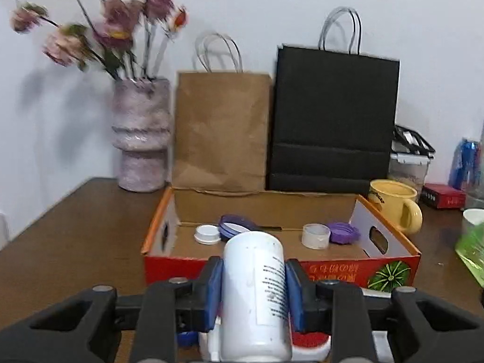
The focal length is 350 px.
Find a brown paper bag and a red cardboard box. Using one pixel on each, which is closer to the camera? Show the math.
Brown paper bag: at (222, 113), depth: about 73.2 cm
Red cardboard box: at (284, 210), depth: about 59.8 cm
Comparison: 59.8 < 73.2
Answer: red cardboard box
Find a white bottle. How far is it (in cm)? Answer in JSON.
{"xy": [255, 333], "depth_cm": 11.0}
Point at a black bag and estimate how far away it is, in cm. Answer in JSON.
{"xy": [333, 102], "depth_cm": 68.1}
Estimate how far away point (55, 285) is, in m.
0.38
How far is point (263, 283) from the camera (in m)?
0.13
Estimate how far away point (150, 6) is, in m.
0.55
